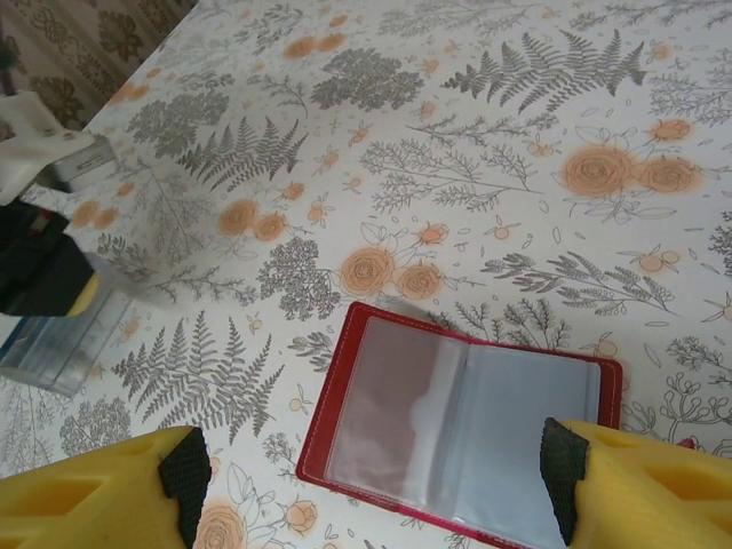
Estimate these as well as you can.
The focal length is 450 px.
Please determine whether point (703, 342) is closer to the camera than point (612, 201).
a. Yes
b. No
a
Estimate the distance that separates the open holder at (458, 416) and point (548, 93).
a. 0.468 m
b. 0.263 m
b
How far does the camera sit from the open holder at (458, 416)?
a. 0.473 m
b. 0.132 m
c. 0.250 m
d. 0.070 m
c
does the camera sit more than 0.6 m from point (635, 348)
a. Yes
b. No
b
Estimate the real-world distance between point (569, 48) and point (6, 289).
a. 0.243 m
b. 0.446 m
b
